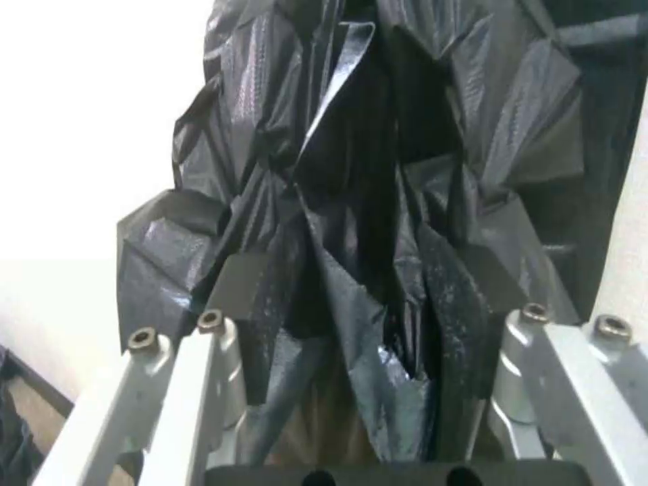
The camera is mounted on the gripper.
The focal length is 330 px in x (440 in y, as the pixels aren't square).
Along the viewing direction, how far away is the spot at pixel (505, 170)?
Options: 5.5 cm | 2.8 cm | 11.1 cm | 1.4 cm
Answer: 11.1 cm
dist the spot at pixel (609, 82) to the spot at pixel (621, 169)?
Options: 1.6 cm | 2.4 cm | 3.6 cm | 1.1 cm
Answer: 3.6 cm
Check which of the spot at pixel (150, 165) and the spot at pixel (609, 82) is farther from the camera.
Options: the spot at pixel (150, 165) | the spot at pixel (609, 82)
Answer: the spot at pixel (150, 165)
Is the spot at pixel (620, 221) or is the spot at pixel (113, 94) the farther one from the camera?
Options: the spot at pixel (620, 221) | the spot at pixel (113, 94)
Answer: the spot at pixel (113, 94)
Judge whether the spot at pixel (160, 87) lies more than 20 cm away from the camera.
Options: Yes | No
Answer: Yes
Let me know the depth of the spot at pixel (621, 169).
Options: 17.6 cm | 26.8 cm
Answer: 17.6 cm
